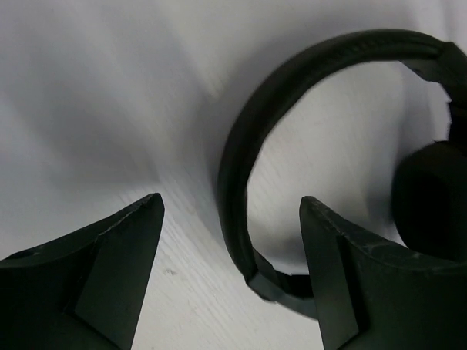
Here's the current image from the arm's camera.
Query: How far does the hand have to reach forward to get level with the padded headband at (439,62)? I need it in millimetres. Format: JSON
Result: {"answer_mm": 52}
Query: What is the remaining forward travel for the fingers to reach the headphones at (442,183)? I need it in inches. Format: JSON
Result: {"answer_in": 0.8}
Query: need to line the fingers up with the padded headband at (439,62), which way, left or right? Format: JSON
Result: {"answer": "right"}
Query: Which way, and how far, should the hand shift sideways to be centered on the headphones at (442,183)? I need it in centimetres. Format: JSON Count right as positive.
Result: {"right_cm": 12.2}
